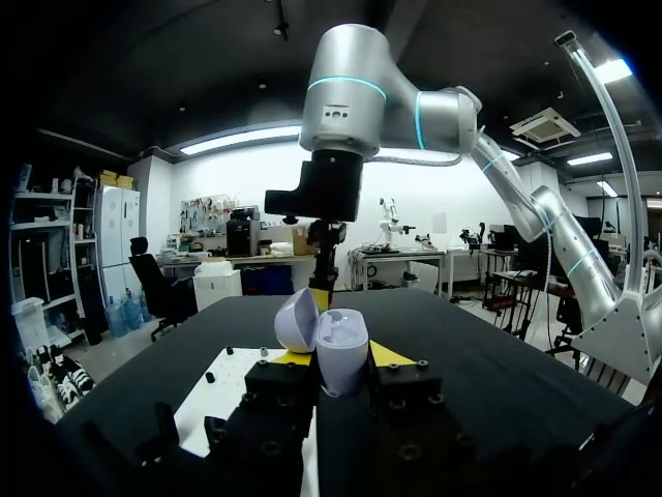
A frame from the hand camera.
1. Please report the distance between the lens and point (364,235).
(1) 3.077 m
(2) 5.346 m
(1) 3.077 m
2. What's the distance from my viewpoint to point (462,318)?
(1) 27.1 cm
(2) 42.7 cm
(2) 42.7 cm
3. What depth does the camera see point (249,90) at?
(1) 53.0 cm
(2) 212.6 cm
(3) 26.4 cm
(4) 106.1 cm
(2) 212.6 cm
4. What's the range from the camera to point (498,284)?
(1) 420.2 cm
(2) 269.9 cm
(2) 269.9 cm
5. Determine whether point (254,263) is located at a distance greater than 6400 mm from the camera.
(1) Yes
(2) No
(2) No
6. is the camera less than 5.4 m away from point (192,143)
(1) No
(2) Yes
(2) Yes
